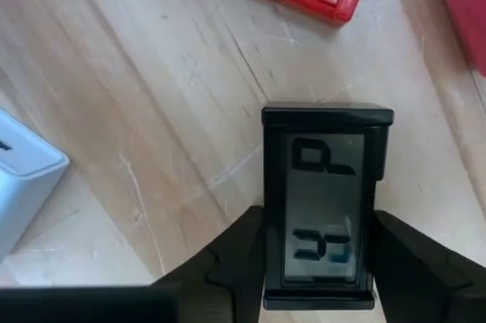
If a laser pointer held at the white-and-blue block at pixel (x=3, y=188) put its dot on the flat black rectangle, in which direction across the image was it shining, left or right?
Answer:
right
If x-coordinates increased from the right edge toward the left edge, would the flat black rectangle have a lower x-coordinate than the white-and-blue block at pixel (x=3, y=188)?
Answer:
yes
